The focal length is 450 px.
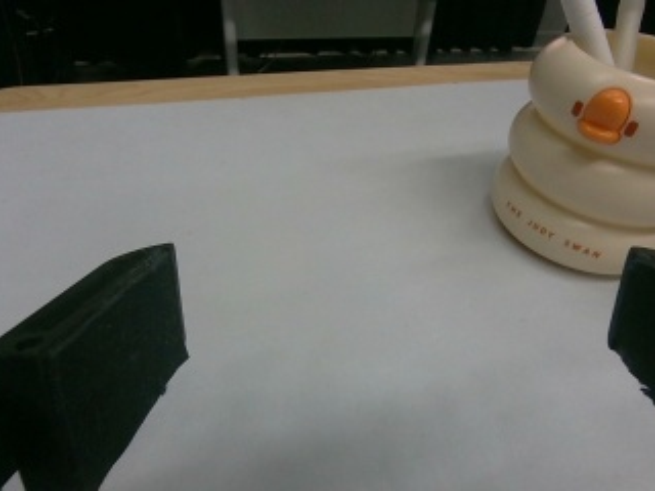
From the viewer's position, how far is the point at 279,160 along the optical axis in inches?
11.59

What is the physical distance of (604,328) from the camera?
200mm

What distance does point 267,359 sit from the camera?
18.1 centimetres

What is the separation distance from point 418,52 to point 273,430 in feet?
5.983

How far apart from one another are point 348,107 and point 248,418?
269 mm

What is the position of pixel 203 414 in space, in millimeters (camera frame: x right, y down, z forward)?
(-44, 61, 163)

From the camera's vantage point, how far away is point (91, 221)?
23.9 centimetres

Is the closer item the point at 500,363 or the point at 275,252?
the point at 500,363

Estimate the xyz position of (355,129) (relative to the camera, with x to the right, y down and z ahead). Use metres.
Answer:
(0.021, -0.086, 0.332)

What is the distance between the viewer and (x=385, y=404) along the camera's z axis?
16.8cm

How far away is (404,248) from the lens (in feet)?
0.771

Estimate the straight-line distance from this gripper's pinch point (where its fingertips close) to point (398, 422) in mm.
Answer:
77

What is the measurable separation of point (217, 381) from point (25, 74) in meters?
1.385

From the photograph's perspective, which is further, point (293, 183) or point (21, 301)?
point (293, 183)

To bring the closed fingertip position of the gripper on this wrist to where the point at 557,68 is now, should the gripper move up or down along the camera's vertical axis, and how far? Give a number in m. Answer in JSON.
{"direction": "up", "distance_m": 0.087}

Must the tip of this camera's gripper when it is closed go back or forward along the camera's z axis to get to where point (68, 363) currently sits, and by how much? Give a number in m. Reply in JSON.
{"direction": "back", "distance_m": 0.050}

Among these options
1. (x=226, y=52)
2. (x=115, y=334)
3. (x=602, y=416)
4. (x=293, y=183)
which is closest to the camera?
(x=115, y=334)

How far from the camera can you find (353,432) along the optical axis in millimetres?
160

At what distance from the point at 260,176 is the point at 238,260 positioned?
0.247ft

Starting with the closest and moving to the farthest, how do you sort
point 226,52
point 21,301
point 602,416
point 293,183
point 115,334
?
point 115,334, point 602,416, point 21,301, point 293,183, point 226,52

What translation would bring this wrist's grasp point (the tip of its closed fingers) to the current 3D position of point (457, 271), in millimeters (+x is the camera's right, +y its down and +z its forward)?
(50, 5, 112)

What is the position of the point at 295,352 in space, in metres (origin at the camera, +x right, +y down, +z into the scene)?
(-0.013, 0.044, 0.184)

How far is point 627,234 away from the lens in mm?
201

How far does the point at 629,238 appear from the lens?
20.2 centimetres

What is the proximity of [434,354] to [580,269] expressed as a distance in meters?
0.096

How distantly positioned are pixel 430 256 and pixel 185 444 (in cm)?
14.3

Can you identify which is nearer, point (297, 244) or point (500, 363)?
point (500, 363)
